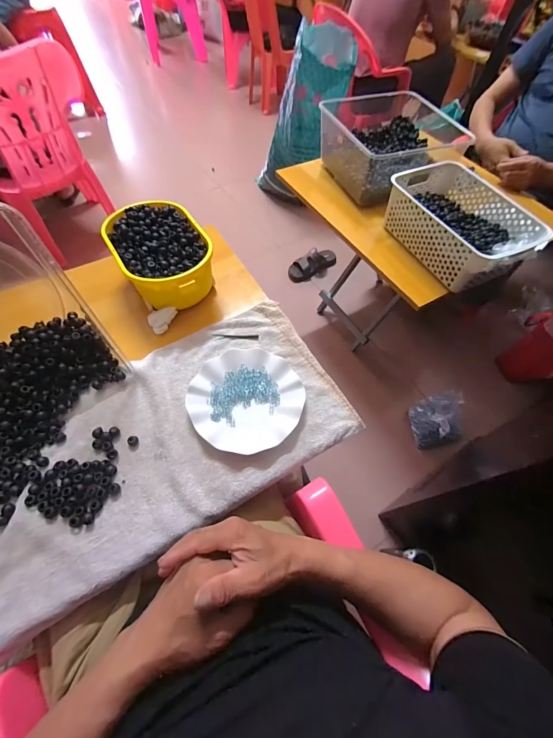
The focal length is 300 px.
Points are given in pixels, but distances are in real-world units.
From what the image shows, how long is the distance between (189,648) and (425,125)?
2.08m

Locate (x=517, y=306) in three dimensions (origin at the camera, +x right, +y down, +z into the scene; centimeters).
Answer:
(100.5, -26.0, 127.2)

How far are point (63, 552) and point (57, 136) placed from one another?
1.39 meters

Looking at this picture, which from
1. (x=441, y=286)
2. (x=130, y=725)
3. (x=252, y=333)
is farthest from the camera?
(x=441, y=286)

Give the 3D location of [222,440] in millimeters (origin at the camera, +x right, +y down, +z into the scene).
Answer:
(-83, 110, 468)

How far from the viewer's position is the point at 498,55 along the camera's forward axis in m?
1.17

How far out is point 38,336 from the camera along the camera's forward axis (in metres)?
0.49

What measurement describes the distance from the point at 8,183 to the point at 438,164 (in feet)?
5.21

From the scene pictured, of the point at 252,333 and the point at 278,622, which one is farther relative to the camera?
the point at 252,333

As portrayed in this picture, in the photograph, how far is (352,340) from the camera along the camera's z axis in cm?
120.7

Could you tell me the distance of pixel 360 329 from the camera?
117.5cm

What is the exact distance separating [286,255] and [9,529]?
54.85 inches

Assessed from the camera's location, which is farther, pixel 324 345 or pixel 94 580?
pixel 324 345

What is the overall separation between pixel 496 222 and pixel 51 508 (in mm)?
1006

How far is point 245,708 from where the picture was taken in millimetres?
278

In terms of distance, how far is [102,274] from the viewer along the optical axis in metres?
0.65

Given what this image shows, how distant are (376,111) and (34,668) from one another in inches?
86.42

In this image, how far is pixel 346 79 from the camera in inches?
47.32

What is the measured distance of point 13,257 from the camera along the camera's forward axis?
1.456 ft

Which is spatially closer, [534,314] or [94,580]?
[94,580]

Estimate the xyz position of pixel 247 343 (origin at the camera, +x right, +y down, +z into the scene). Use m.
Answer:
(-0.055, -0.048, 0.577)

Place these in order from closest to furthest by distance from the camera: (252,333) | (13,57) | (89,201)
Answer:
(252,333) < (13,57) < (89,201)

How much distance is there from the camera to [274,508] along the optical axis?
50.7 cm
